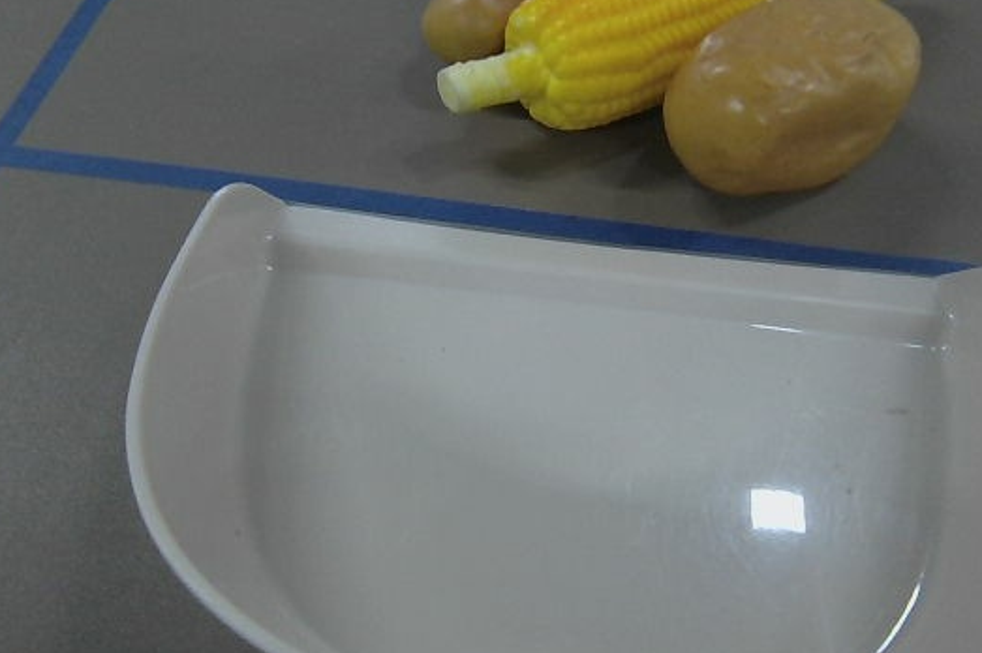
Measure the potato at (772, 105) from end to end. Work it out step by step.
Actual span: about 8.6 cm
Edges: (679, 157), (911, 28)
Apparent span = sqrt((911 - 679)^2 + (157 - 28)^2) = 265 px
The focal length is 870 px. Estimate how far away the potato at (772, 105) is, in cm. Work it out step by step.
Depth = focal length * actual span / apparent span = 870 * 8.6 / 265 = 28.2 cm
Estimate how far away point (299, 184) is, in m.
0.301
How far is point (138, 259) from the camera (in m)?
0.281
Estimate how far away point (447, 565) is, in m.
0.226
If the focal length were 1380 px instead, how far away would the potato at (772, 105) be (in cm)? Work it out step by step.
Depth = focal length * actual span / apparent span = 1380 * 8.6 / 265 = 44.8 cm
